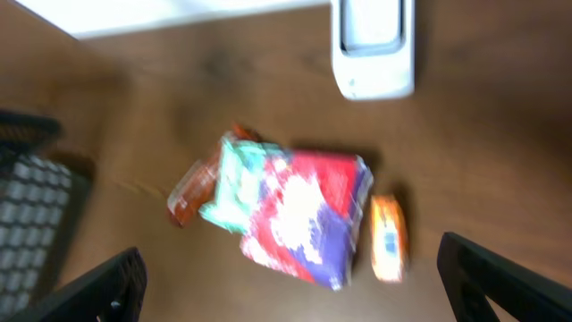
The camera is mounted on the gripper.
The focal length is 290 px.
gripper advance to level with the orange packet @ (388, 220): 0.160 meters
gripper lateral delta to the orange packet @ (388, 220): Right by 0.101 meters
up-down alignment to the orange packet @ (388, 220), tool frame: Down by 0.099 meters
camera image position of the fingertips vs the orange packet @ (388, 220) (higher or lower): Lower
